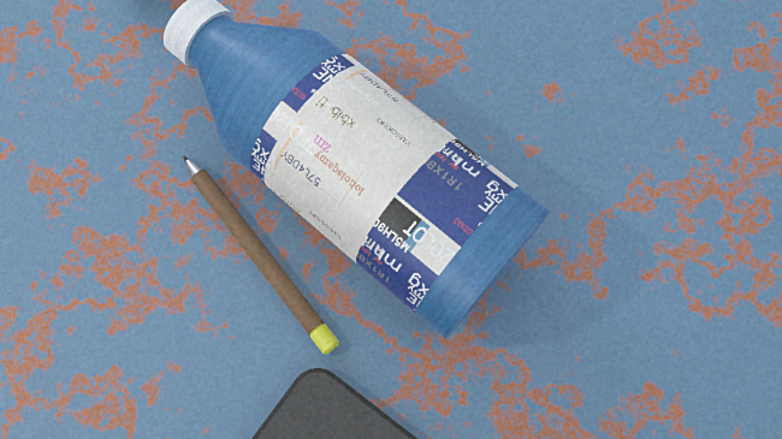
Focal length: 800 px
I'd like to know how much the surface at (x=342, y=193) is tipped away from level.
39°
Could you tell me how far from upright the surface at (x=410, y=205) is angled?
75°
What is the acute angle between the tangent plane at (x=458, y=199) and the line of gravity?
82°
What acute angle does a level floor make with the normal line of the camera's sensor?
74°
